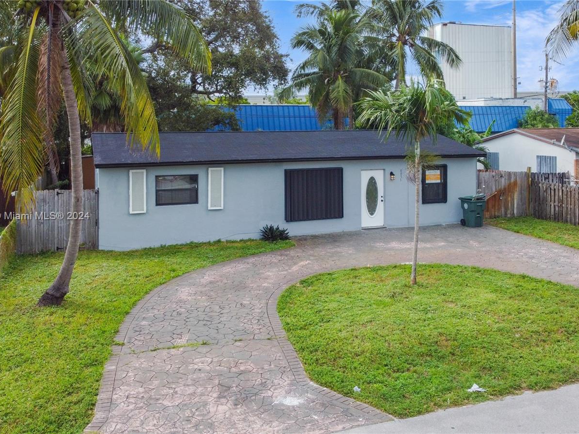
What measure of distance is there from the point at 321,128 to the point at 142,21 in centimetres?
2448

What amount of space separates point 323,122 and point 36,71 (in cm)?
2095

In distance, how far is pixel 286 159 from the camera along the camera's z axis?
16.7m

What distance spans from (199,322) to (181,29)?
4.89 metres

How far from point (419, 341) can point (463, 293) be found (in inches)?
110

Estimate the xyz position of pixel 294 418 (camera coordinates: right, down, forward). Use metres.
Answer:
(0.06, 2.17, 6.18)

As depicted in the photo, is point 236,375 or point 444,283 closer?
point 236,375

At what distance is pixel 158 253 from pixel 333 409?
9.57 m

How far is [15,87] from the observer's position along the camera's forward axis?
363 inches

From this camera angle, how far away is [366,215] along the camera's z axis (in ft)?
58.9

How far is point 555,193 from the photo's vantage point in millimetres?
18793

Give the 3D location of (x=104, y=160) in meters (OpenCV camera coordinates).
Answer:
(-4.82, -1.49, 15.25)

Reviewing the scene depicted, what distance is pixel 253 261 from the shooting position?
14.0 meters

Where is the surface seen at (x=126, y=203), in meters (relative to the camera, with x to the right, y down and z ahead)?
(-4.32, -0.36, 15.52)

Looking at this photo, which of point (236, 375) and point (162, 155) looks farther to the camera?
point (162, 155)

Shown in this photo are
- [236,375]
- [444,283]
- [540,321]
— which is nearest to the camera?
[236,375]

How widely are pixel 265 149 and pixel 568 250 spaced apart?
352 inches

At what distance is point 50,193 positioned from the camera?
15359 mm

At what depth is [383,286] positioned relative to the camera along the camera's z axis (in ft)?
36.7

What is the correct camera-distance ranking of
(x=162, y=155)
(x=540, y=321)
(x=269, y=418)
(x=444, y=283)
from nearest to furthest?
1. (x=269, y=418)
2. (x=540, y=321)
3. (x=444, y=283)
4. (x=162, y=155)

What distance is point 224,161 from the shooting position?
16.0 meters

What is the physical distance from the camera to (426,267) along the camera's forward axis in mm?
12761

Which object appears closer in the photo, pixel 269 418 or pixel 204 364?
pixel 269 418
